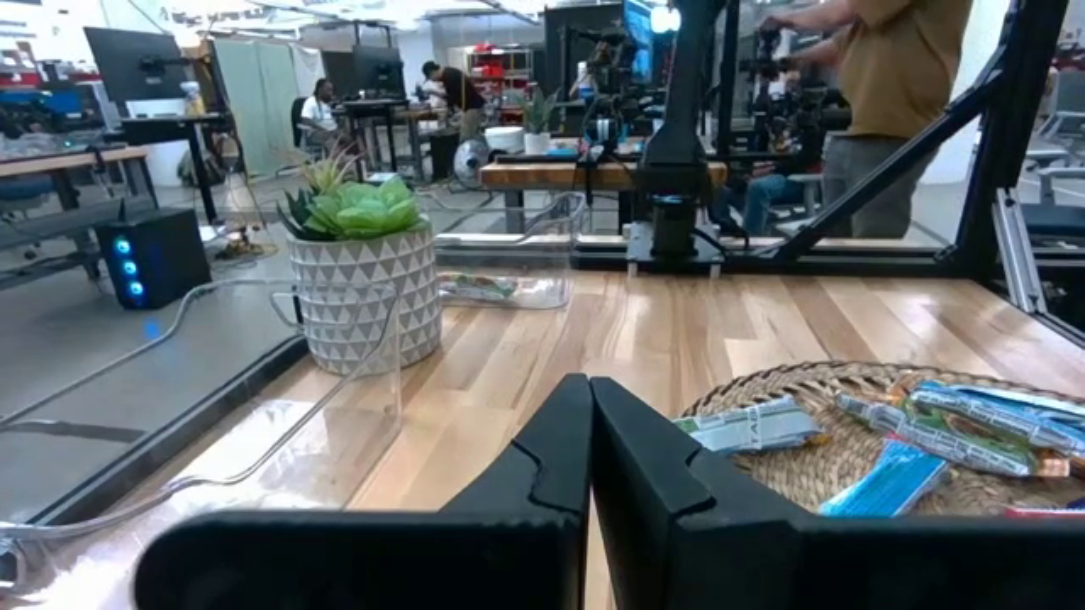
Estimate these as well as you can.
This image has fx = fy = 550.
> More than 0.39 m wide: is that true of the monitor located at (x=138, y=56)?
Yes
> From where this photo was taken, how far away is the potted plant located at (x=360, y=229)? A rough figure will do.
0.5 m
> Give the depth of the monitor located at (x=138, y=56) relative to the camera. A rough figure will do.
3.7 m
